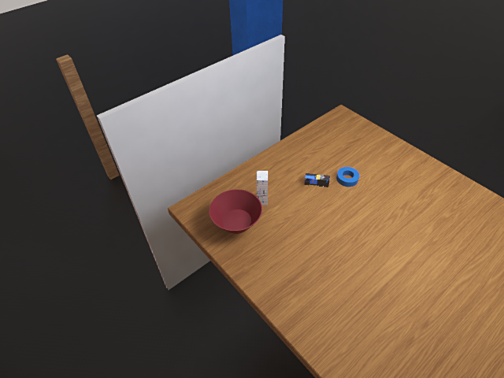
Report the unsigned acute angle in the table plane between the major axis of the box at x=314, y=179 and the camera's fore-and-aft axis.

around 79 degrees

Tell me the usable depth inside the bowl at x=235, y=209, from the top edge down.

around 4.8 centimeters

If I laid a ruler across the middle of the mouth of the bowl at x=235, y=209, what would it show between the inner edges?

around 12.9 centimeters

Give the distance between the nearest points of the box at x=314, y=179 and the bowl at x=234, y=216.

around 16.4 centimeters

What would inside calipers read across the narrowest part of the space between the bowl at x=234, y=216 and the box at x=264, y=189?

around 1.1 centimeters

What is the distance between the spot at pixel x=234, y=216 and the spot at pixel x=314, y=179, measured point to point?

around 24.9 centimeters

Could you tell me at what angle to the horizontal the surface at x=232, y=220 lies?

around 0 degrees

